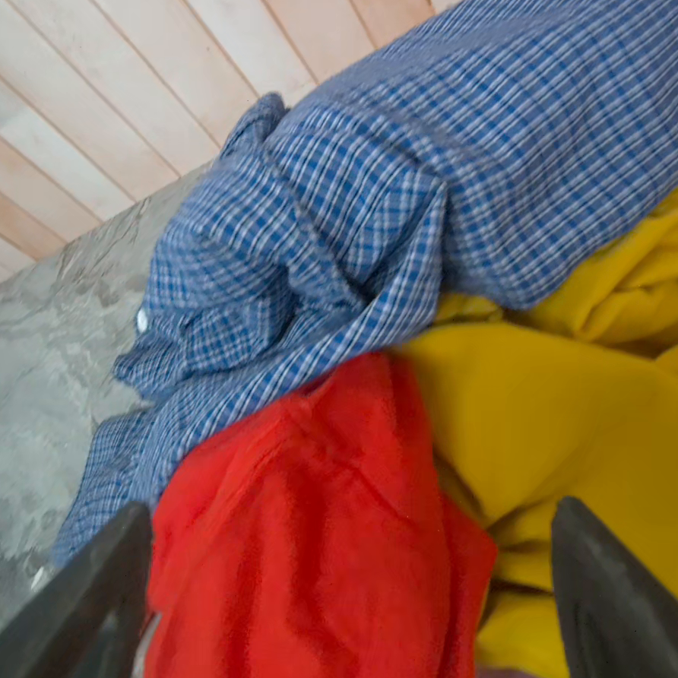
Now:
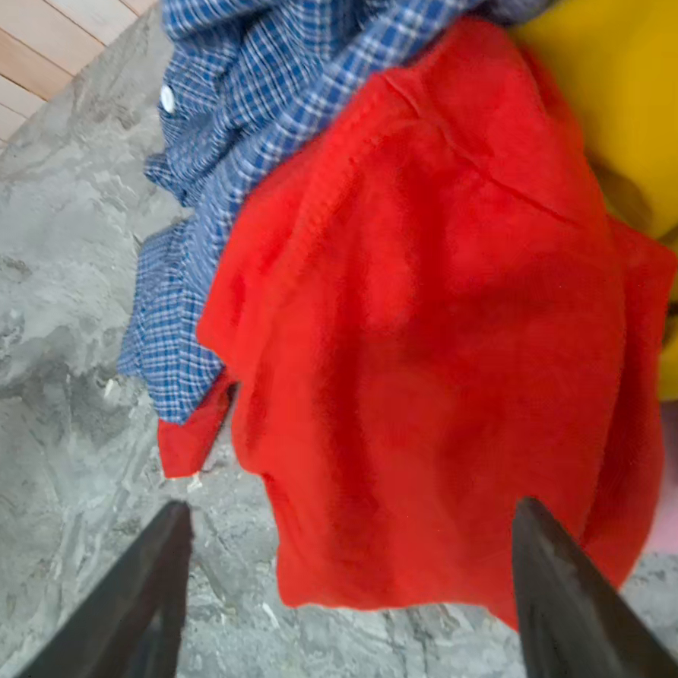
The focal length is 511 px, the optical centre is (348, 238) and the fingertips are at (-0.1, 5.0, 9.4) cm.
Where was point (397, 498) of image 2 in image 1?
out of view
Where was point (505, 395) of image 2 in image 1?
[357, 660]
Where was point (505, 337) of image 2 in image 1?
[360, 611]
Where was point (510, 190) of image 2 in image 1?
[372, 489]
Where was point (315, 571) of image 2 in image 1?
out of view
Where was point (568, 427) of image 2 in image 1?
out of view
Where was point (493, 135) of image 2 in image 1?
[365, 442]
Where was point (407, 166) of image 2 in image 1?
[297, 470]
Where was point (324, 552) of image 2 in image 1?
out of view
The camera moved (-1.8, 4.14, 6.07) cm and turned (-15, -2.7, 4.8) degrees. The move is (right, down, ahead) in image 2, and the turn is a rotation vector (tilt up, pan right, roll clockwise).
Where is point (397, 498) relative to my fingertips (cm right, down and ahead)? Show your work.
In image 1: out of view, so can't triangulate
Depth ≈ 13.8 cm
Right of the camera ≈ 1.3 cm
Down from the camera ≈ 6.6 cm
From the fingertips = (right, down, depth) - fingertips = (1.3, 6.6, 13.8) - (-0.1, 5.0, 9.4) = (1.4, 1.6, 4.4) cm
Between the fingers? no
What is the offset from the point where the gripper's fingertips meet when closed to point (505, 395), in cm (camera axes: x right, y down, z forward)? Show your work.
In image 1: (357, 660)
Lens distortion: small
Corrected for the turn = (357, 660) rotated by (15, 2.7, -4.8) degrees = (403, 470)
Parallax in x = 403 - 505 = -102 px
Pixels from centre = 403 - 348 = 55 px
Depth = (focal length × move right - pixels from centre × move ahead) / parallax = (511 × (-1.8) - 55 × 6.07) / (-102) = (-919.8 - 333.85) / (-102) = -1253.65 / (-102) = 12.3 cm
Right of the camera ≈ 3.8 cm
Down from the camera ≈ 3.6 cm
From the fingertips = (right, down, depth) - fingertips = (3.8, 3.6, 12.3) - (-0.1, 5.0, 9.4) = (3.9, -1.4, 2.9) cm
Between the fingers? no
